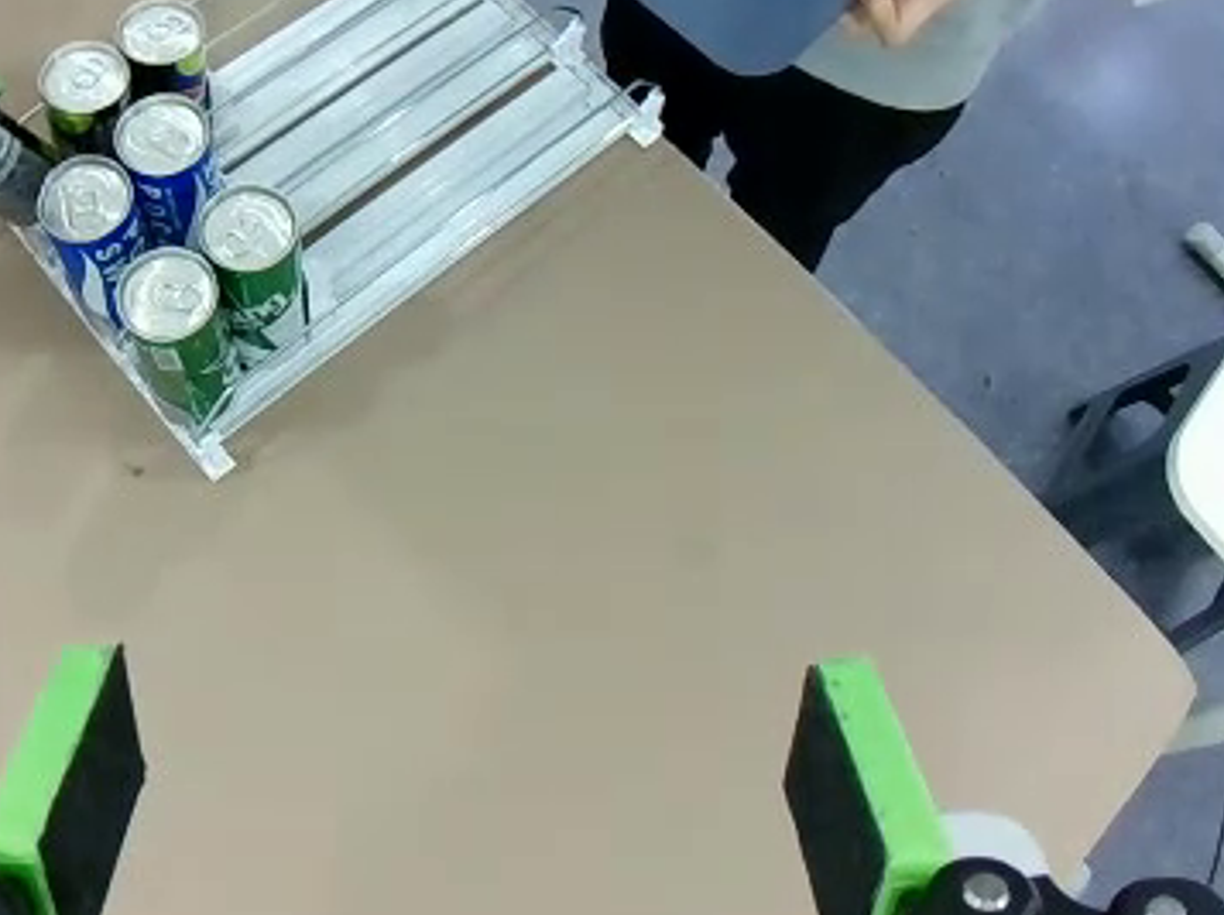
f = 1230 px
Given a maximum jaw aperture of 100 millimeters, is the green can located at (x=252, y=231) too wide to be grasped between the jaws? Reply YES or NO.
NO.
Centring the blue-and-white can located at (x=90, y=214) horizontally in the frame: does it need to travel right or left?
right
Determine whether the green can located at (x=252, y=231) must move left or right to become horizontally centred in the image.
right
